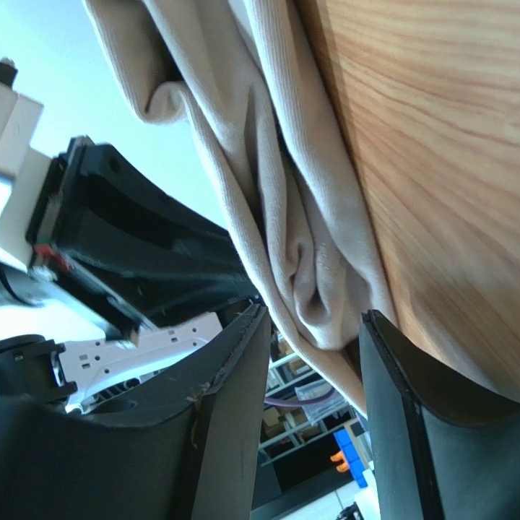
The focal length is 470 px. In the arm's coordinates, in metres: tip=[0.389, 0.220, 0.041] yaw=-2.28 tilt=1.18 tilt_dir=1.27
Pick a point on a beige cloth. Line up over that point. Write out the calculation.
Beige cloth: pixel (209, 56)
Going straight down, the gripper lands at: (382, 280)
Offset right in the picture ≈ -0.065 m
Offset up in the picture ≈ 0.047 m
Picture right, in the arm's axes = (cos(yaw), sin(yaw)) = (cos(-2.28), sin(-2.28)) = (-0.651, -0.759)
Picture up, in the arm's axes = (-sin(yaw), cos(yaw)) = (0.759, -0.651)
Move = offset right * picture right + offset up * picture up = -0.065 * (-0.651, -0.759) + 0.047 * (0.759, -0.651) = (0.078, 0.019) m
Target = tip + move = (0.389, 0.220) + (0.078, 0.019) = (0.467, 0.239) m
Length of the move = sqrt(0.078^2 + 0.019^2) = 0.080 m
Already lined up (within 0.02 m)? 0.080 >= 0.02, so no
